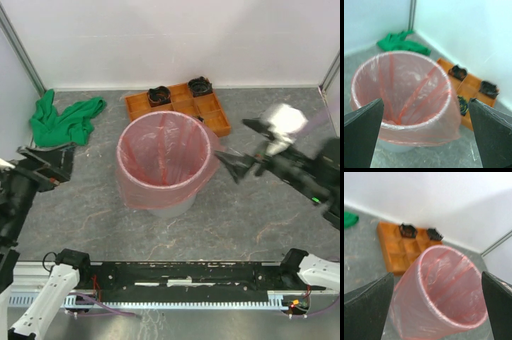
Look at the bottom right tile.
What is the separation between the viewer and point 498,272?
1023 mm

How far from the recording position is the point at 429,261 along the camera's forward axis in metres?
0.475

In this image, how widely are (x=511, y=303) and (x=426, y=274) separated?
1.415ft

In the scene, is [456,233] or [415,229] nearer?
[415,229]

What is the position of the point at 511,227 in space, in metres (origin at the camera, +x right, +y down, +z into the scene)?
(0.571, -0.197, 0.987)

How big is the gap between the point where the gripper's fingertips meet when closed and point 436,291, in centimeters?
41.8

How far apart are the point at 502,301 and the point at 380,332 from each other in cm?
9.2

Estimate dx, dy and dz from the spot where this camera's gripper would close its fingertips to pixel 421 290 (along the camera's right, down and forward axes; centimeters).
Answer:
(-2.2, 5.8, 19.0)

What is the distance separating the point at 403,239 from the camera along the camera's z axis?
2.394ft

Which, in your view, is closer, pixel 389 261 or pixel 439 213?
pixel 389 261

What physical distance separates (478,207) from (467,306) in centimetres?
59.1

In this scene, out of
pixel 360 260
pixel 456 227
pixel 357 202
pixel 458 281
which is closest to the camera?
pixel 458 281

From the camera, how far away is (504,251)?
1034 mm

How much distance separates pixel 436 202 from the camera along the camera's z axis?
782 mm

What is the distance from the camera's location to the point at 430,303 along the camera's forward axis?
327mm

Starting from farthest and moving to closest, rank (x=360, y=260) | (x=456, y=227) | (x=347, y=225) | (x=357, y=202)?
1. (x=456, y=227)
2. (x=357, y=202)
3. (x=347, y=225)
4. (x=360, y=260)

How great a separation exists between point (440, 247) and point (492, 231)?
68.9 cm

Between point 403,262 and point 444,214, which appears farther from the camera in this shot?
point 444,214

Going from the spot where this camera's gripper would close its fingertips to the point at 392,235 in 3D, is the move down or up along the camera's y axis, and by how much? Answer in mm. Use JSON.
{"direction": "up", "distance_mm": 116}

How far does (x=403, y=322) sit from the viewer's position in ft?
1.236

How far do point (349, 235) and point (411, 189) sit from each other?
13.44 inches

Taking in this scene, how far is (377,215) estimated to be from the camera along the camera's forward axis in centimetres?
78.7

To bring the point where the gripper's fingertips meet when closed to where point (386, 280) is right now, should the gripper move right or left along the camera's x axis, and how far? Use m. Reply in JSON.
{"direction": "left", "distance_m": 0.044}

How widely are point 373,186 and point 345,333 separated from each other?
2.400 feet

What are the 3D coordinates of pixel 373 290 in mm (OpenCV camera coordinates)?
(-37, 24, 105)

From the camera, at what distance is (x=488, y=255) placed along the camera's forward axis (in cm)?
114.8
